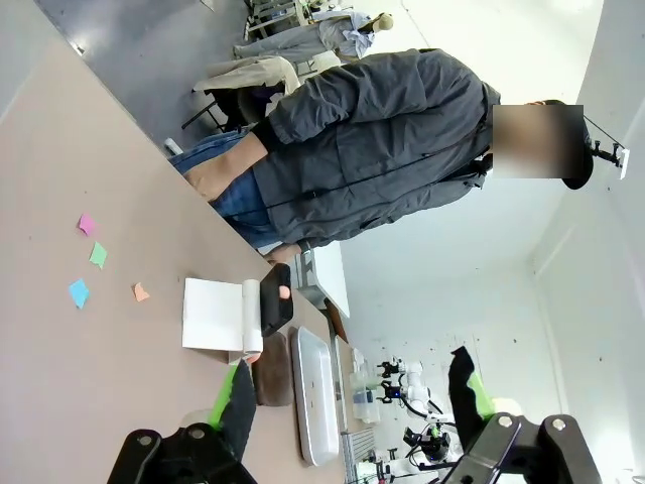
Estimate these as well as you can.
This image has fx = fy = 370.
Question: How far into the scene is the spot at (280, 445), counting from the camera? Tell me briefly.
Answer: 26.5 in.

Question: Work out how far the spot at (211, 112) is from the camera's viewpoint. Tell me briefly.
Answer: About 89.2 in.

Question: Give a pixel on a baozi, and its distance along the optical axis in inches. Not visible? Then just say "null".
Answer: null

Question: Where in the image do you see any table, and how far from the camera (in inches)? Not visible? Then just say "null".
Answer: (60, 382), 9.9 in

